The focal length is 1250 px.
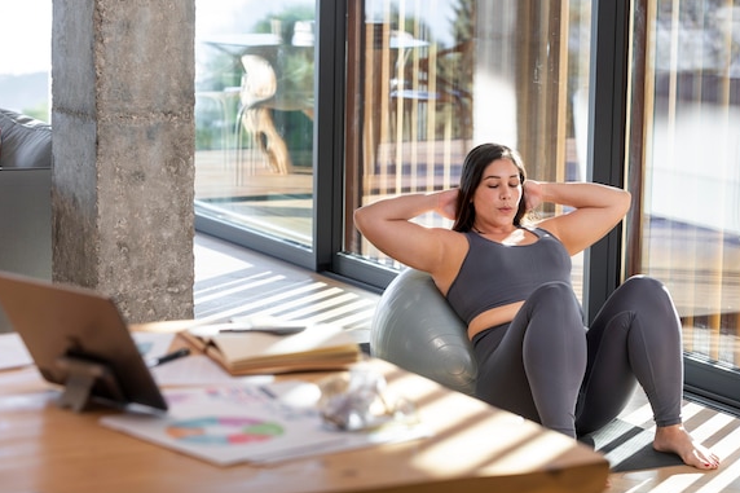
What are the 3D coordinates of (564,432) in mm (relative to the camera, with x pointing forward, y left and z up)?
(3146, -489, -468)

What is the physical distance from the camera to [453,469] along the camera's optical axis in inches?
57.6

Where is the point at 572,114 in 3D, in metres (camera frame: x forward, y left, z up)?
(5.02, -0.81, 0.53)

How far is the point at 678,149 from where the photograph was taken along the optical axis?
4521mm

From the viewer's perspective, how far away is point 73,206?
4.03m

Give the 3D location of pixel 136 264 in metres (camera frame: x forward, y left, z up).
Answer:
(3.95, 0.73, -0.06)

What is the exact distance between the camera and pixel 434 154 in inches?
233

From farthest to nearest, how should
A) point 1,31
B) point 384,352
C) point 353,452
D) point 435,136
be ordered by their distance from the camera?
point 1,31
point 435,136
point 384,352
point 353,452

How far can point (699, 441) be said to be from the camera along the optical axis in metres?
3.78

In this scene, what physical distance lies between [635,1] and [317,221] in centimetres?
252

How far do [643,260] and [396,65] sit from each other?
76.6 inches

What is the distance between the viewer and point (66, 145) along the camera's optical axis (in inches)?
160

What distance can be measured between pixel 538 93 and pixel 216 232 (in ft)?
10.8

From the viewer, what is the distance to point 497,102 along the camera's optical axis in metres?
5.45

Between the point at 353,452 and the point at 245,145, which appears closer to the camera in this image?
the point at 353,452

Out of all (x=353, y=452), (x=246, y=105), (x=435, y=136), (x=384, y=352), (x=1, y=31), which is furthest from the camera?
(x=1, y=31)

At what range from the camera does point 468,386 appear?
3.55 m

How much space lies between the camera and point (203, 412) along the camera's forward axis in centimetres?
164

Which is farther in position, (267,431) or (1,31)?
(1,31)

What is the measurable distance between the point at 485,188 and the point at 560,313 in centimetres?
58

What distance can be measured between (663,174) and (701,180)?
0.21 meters

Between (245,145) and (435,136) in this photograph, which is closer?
(435,136)

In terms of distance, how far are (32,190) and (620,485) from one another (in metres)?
2.24
